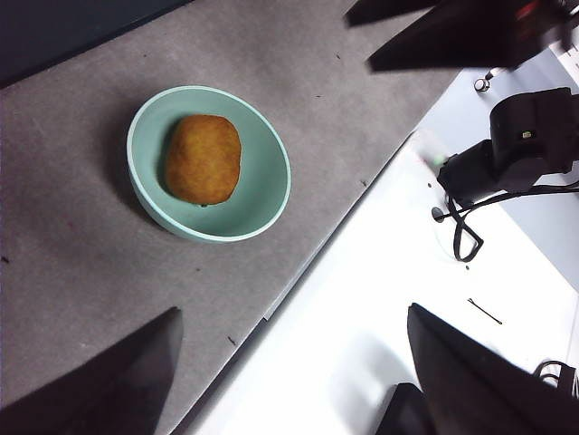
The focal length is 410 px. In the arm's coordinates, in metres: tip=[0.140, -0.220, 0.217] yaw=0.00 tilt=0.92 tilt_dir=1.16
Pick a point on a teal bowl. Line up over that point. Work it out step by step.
Teal bowl: pixel (256, 204)
Going straight down, the gripper lands at: (164, 376)
Error right in the picture ≈ 0.049 m
Error up in the picture ≈ 0.129 m
Picture right, in the arm's axes = (cos(yaw), sin(yaw)) = (cos(0.00), sin(0.00)) = (1.000, 0.000)
Picture up, in the arm's axes = (-sin(yaw), cos(yaw)) = (0.000, 1.000)
Move = error right × picture right + error up × picture up = 0.049 × (1.000, 0.000) + 0.129 × (0.000, 1.000) = (0.049, 0.129) m
New position = tip + move = (0.140, -0.220) + (0.049, 0.129) = (0.189, -0.091) m
Distance to move = √(0.049² + 0.129²) = 0.138 m
Lined up before moving (within 0.02 m)? 0.138 ≥ 0.02, so no
